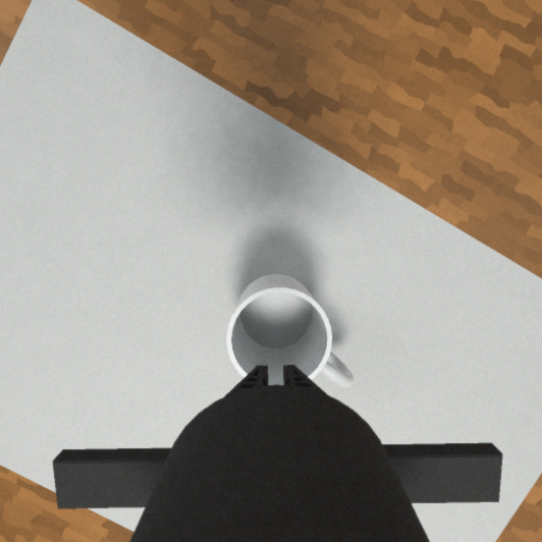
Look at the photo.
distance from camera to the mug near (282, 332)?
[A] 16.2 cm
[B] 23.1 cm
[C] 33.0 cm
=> C
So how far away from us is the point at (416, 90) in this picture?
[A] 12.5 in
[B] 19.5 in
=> A
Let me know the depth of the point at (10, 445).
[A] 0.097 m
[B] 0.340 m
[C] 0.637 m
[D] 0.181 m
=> B
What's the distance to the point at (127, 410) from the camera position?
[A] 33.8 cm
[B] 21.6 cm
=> A
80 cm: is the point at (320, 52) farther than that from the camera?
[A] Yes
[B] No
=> B
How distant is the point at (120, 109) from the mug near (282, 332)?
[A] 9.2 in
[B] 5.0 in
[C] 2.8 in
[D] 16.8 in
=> A
